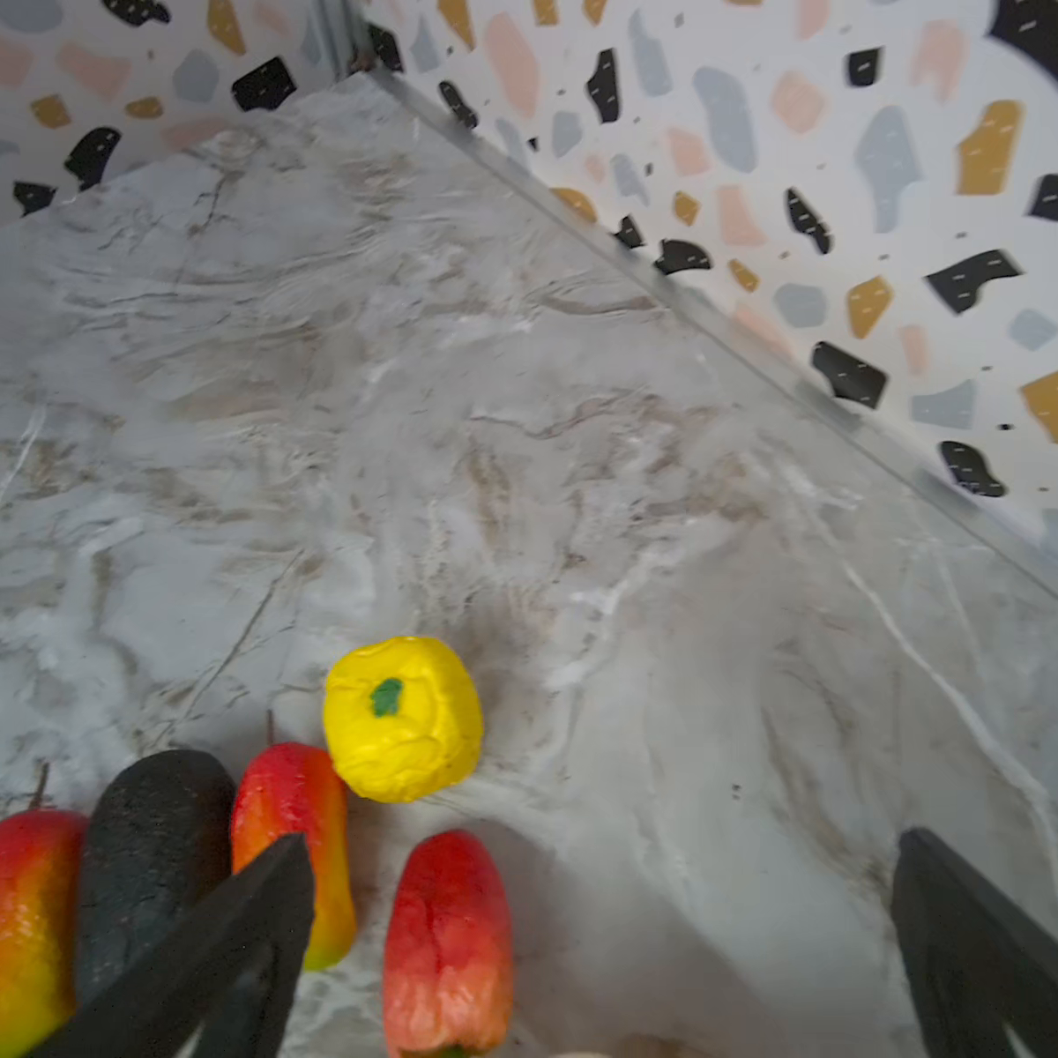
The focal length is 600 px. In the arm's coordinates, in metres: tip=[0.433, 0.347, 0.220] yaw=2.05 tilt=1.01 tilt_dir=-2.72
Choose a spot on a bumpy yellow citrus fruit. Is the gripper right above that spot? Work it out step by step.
Bumpy yellow citrus fruit: pixel (404, 718)
Where the gripper would land: (557, 889)
Offset right in the picture ≈ -0.063 m
Offset up in the picture ≈ 0.053 m
Picture right, in the arm's axes = (cos(yaw), sin(yaw)) = (cos(2.05), sin(2.05)) = (-0.461, 0.887)
Picture up, in the arm's axes = (-sin(yaw), cos(yaw)) = (-0.887, -0.461)
Move = offset right * picture right + offset up * picture up = -0.063 * (-0.461, 0.887) + 0.053 * (-0.887, -0.461) = (-0.018, -0.080) m
Target = tip + move = (0.433, 0.347) + (-0.018, -0.080) = (0.415, 0.267) m
Distance to move = sqrt((-0.018)^2 + (-0.080)^2) = 0.082 m
Lined up (within 0.02 m)? 0.082 >= 0.02, so no
